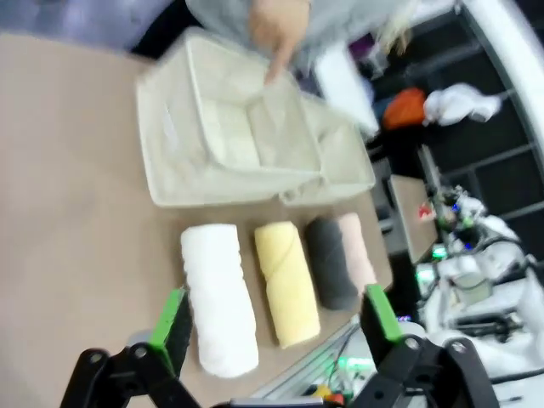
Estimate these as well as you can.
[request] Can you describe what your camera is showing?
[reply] A tabletop holds several rolled cloths in different colours and some pale baskets, with a person reaching towards the baskets and cluttered equipment off to the side.
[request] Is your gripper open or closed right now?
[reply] It is open
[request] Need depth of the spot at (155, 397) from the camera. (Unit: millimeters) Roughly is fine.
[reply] 73
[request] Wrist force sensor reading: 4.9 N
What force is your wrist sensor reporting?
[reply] My wrist sensor is reporting a force of 4.9 N.
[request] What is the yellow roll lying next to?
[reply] The yellow roll is lying between the white roll and the dark grey roll.
